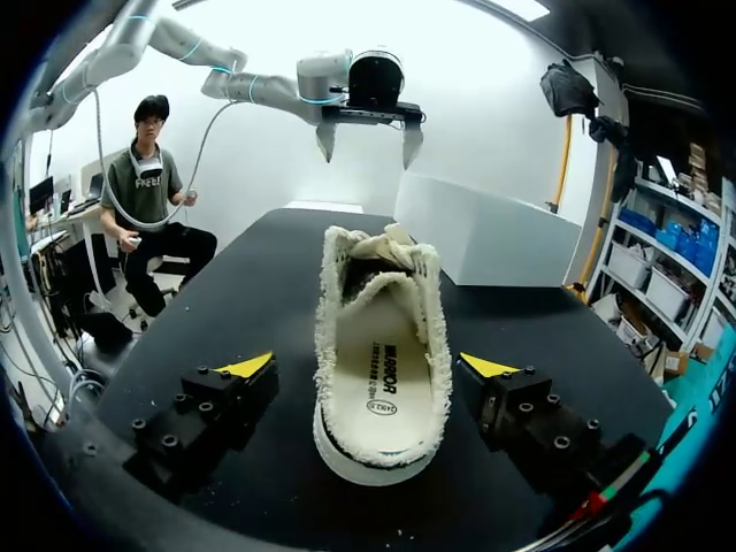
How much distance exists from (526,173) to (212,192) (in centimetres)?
225.9

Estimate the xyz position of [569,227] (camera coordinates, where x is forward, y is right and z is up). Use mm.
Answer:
(330, 374, 88)

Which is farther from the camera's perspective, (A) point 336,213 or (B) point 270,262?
(A) point 336,213

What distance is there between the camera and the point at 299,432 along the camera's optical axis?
0.405ft

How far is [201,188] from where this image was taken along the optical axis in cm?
135.6

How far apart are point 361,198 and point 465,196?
1261 mm

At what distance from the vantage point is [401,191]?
602 millimetres

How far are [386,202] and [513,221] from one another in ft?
4.209

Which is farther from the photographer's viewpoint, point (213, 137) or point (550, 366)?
point (213, 137)

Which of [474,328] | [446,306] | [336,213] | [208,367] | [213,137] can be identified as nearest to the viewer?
[208,367]

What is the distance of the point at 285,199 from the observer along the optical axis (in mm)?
1474

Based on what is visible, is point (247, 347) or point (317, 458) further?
point (247, 347)

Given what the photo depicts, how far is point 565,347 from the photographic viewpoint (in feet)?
0.728

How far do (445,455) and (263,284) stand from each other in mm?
260

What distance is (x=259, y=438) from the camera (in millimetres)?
113

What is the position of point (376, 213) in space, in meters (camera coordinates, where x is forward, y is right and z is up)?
(1.557, 0.050, 0.399)

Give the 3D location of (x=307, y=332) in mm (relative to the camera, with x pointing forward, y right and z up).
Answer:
(213, -56, -54)

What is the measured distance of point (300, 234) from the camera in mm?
462

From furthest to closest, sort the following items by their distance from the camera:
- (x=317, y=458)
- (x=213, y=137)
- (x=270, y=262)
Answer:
(x=213, y=137), (x=270, y=262), (x=317, y=458)

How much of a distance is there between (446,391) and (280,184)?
5.202ft

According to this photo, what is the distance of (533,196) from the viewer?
1450mm

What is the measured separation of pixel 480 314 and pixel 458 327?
1.96 inches

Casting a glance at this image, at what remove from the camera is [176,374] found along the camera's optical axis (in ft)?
0.439
